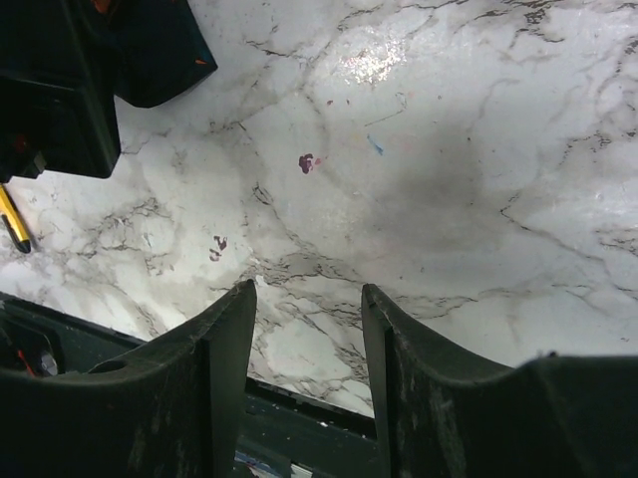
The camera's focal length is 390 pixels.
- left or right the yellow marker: left
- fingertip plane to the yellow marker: 0.16 meters
